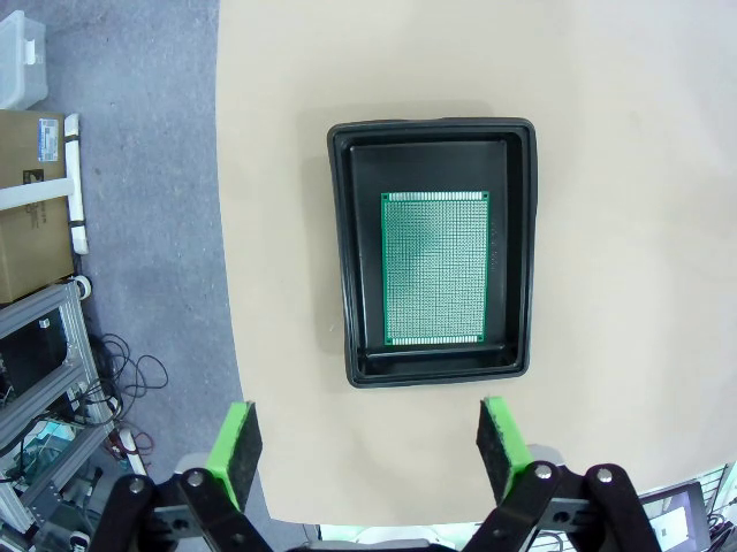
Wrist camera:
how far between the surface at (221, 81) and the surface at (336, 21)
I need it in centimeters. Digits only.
9.6

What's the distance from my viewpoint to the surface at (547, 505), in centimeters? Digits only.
8.9

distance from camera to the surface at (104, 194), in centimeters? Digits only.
115.4

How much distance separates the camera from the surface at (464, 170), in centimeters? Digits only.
28.7

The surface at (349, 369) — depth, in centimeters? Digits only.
30.2

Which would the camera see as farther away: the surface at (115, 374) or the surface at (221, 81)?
surface at (115, 374)

